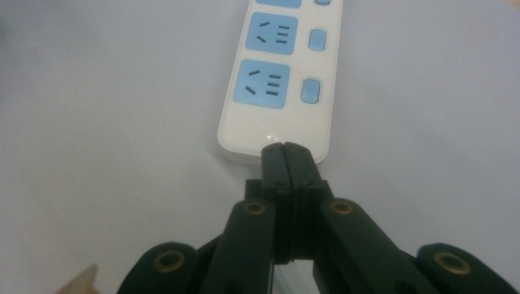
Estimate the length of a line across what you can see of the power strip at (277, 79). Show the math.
Real size ≈ 6.9 cm
Edges: (232, 75), (334, 85)
Apparent size = sqrt((334 - 232)^2 + (85 - 75)^2) = 102 px
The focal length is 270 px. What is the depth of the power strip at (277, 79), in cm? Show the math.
Distance = focal length * real size / apparent size = 270 * 6.9 / 102 = 18.3 cm
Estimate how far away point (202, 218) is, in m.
0.181
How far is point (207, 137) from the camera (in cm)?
19.9
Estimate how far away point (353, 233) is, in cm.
6.3
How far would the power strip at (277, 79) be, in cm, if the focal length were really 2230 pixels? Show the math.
Distance = focal length * real size / apparent size = 2230 * 6.9 / 102 = 150.9 cm
